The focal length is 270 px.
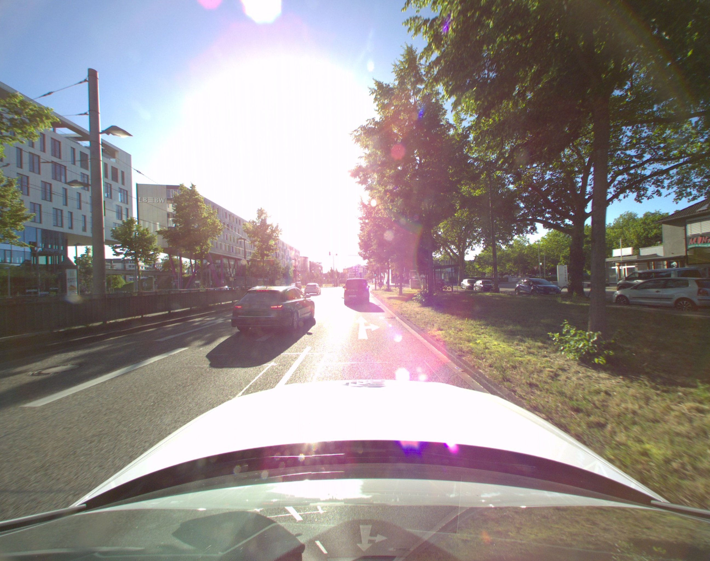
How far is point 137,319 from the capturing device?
31.2ft

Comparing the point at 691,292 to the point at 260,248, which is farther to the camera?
the point at 260,248

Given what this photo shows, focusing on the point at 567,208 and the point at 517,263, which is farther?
the point at 517,263

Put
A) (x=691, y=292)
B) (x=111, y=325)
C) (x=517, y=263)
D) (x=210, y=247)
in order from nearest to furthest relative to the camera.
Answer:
(x=111, y=325) < (x=691, y=292) < (x=210, y=247) < (x=517, y=263)

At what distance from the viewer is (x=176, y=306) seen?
38.2 feet

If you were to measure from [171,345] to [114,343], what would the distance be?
1819 mm

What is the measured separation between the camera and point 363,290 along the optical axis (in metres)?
17.5

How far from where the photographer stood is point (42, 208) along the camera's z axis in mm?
38077

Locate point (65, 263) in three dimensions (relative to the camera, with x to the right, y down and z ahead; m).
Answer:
(-32.02, -1.66, 28.88)

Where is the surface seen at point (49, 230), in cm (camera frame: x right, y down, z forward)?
(-4527, -702, 3876)

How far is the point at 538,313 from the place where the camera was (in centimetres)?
941

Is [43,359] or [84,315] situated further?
[84,315]

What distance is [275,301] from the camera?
7.34 metres

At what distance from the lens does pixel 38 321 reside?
6.66 m

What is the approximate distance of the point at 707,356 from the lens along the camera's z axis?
4264mm

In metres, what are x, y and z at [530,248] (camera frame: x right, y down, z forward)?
(46.74, -8.18, 72.90)

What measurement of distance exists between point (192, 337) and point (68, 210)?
5406 cm

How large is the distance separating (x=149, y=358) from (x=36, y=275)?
5152 centimetres

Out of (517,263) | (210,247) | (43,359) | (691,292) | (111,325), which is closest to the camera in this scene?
(43,359)

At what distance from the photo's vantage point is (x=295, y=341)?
721 centimetres

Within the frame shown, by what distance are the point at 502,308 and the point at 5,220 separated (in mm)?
25993

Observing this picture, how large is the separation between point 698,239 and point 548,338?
106 ft

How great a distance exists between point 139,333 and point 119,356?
11.1 feet
